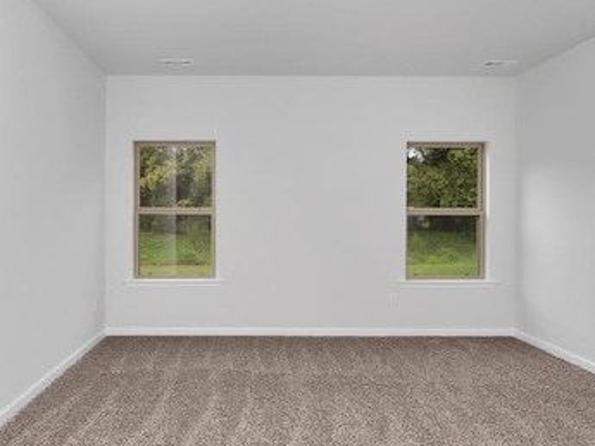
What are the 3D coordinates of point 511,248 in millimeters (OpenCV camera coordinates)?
(2081, 253, 5282)

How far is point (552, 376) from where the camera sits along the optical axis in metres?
3.99

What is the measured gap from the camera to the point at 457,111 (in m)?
5.21

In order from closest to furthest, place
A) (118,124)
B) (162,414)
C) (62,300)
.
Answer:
(162,414)
(62,300)
(118,124)

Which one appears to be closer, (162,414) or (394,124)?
(162,414)

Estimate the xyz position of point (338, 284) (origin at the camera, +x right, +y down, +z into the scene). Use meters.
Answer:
(0.39, 0.61, 5.09)

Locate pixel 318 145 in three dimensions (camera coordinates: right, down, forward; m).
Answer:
(0.18, -0.76, 5.05)

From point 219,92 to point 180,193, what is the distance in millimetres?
1083

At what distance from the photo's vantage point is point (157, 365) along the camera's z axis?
389cm

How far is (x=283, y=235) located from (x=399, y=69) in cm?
190

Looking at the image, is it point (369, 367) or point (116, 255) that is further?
point (116, 255)

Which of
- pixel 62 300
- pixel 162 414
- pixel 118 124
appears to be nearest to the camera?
pixel 162 414

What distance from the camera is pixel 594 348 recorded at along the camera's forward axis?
4162 millimetres

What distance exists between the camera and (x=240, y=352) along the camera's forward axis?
4368 mm

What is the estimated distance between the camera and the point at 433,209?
17.5ft

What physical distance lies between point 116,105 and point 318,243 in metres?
2.39

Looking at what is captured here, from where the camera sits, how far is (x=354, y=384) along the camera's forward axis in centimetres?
361

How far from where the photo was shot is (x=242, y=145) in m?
4.99

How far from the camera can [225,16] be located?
134 inches

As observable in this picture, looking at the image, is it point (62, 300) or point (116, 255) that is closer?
point (62, 300)

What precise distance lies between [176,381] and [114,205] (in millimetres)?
2060

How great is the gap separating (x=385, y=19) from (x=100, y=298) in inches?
135

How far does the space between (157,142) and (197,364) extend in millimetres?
2251
